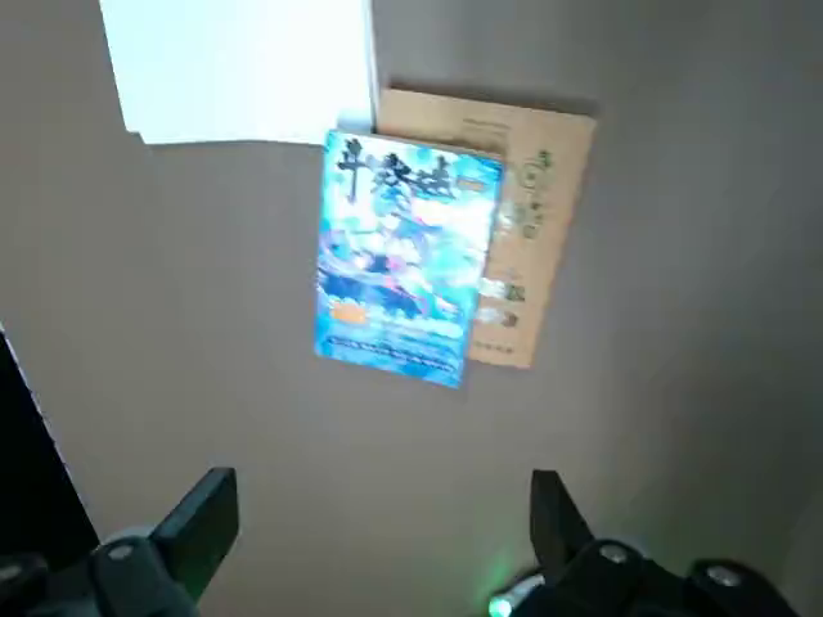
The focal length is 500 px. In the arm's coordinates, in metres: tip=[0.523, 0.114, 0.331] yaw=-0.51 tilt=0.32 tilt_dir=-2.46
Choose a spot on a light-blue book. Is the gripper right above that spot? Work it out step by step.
Light-blue book: at (405, 257)
Going straight down, the gripper lands at: (451, 238)
Offset right in the image ≈ -0.038 m
Offset up in the image ≈ -0.020 m
Image right, in the arm's axes = (cos(yaw), sin(yaw)) = (cos(-0.51), sin(-0.51)) = (0.873, -0.488)
Image up, in the arm's axes = (-sin(yaw), cos(yaw)) = (0.488, 0.873)
Move = offset right · image right + offset up · image up = -0.038 · (0.873, -0.488) + (-0.020) · (0.488, 0.873) = (-0.043, 0.001) m
Goal = tip + move = (0.523, 0.114) + (-0.043, 0.001) = (0.480, 0.115) m
Distance to move = √((-0.043)² + 0.001²) = 0.043 m
Lined up (within 0.02 m)? 0.043 ≥ 0.02, so no
